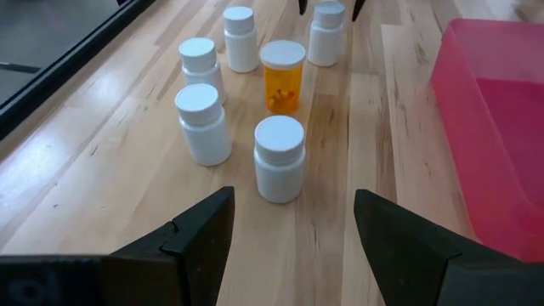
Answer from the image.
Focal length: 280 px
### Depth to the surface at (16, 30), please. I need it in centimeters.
approx. 214 centimeters

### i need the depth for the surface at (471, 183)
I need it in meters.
approx. 0.22 meters

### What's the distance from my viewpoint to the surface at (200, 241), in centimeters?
approx. 7 centimeters

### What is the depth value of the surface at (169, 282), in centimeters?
approx. 5 centimeters

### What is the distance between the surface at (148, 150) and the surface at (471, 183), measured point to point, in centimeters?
approx. 30 centimeters

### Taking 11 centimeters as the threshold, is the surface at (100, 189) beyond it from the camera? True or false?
true

